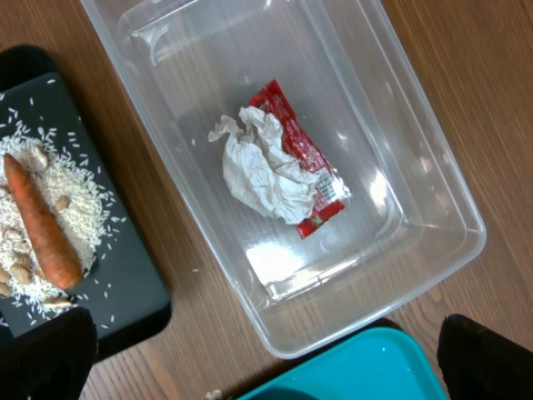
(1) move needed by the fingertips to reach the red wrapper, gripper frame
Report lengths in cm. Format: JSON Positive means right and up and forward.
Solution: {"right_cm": 0, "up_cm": 1, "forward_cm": 24}
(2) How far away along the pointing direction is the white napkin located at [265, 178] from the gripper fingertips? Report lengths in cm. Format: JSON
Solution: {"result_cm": 20}
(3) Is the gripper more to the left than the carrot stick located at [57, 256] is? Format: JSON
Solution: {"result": false}
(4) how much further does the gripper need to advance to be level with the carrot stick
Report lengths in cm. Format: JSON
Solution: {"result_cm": 19}
